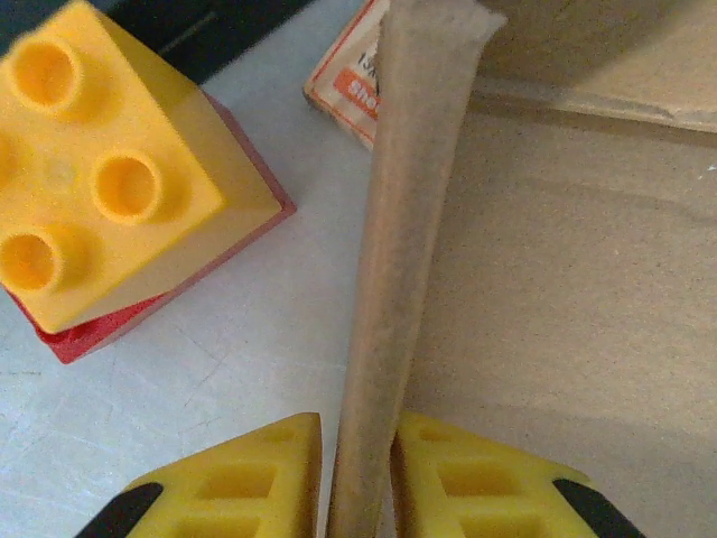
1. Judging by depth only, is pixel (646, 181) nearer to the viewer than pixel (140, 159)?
No
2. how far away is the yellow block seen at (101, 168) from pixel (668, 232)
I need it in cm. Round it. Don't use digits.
Thirteen centimetres
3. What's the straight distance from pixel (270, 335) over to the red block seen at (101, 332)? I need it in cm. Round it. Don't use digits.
Four centimetres
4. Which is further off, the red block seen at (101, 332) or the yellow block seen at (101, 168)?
The red block
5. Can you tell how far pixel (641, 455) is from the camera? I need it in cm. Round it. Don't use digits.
Twelve centimetres
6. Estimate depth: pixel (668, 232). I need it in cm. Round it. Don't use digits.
Eleven centimetres
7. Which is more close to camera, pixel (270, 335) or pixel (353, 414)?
Pixel (353, 414)
